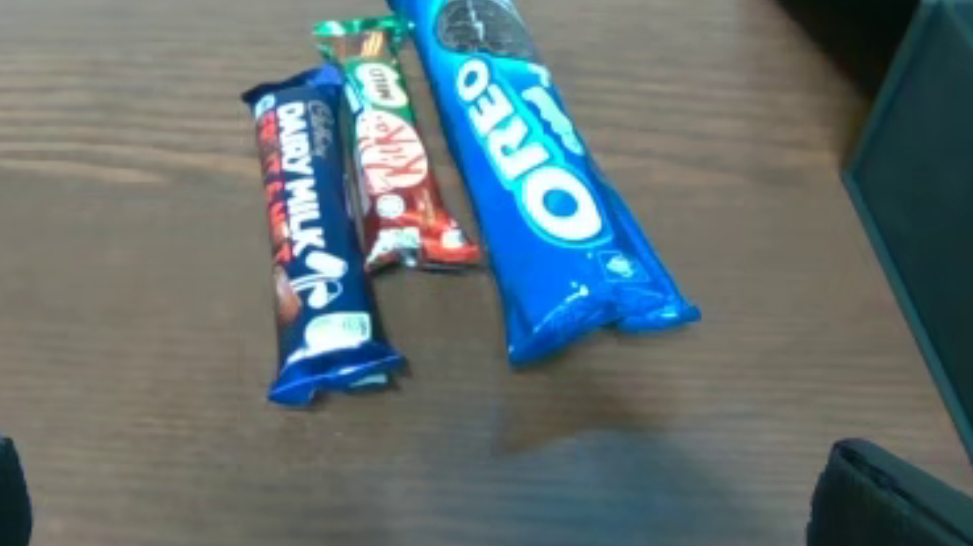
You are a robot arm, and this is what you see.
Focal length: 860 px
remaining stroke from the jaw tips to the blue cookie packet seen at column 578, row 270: 14.5 cm.
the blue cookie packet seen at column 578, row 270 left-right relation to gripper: Right.
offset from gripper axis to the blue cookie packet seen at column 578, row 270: Right 5.0 cm, down 6.3 cm.
